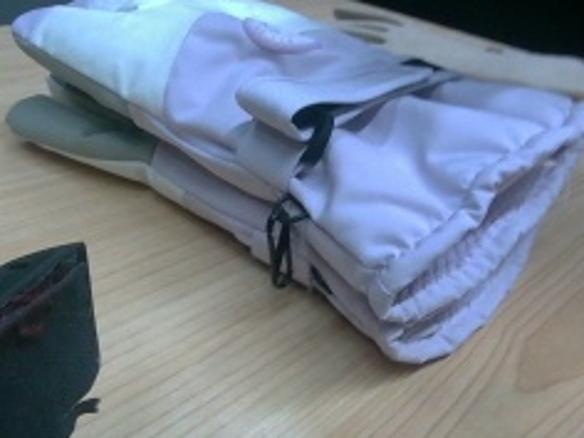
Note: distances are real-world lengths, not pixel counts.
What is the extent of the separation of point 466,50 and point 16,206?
1.196 feet

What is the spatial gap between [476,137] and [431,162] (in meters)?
0.018

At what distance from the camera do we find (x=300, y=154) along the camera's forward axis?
0.159 m

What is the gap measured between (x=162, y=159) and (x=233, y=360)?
99 millimetres

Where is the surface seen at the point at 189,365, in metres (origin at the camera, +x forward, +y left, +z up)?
(0.165, 0.032, -0.045)

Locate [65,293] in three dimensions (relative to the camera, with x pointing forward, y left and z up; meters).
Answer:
(0.074, 0.031, -0.010)

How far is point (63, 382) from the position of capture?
0.242 ft

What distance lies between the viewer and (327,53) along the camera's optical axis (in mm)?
201

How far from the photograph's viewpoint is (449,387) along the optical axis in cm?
16.4

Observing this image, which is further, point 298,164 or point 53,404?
point 298,164

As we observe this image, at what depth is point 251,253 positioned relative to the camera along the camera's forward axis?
21.4 centimetres

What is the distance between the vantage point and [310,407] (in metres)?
0.155

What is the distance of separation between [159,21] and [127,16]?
0.018 meters

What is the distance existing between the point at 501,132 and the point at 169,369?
0.126 m

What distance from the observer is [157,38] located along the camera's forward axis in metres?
0.210

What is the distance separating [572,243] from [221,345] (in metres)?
0.164

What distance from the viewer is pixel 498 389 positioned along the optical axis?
6.46 inches

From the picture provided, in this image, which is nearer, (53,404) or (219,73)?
(53,404)

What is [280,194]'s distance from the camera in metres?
0.171

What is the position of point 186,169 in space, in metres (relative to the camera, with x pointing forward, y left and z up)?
(0.220, 0.042, 0.020)

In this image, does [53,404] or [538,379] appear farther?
[538,379]

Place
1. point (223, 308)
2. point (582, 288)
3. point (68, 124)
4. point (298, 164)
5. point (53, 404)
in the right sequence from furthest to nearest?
point (68, 124) → point (582, 288) → point (223, 308) → point (298, 164) → point (53, 404)

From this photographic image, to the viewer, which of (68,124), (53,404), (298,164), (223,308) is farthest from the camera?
(68,124)
